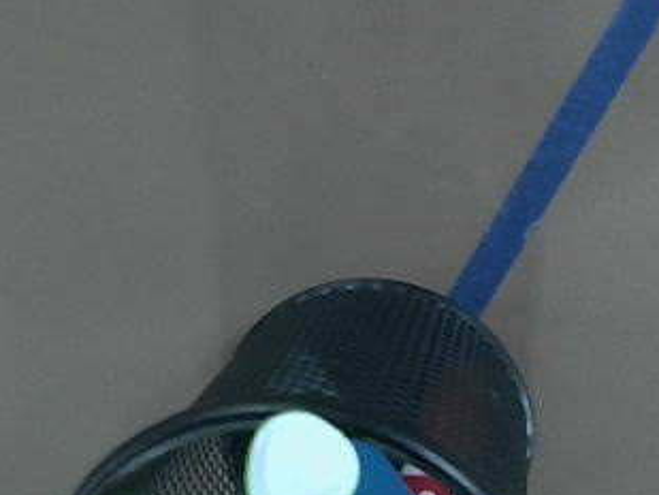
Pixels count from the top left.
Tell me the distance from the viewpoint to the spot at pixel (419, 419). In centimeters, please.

17.1 cm.

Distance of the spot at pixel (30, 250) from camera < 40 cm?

Yes.

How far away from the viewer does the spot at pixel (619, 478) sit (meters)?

0.245 m.

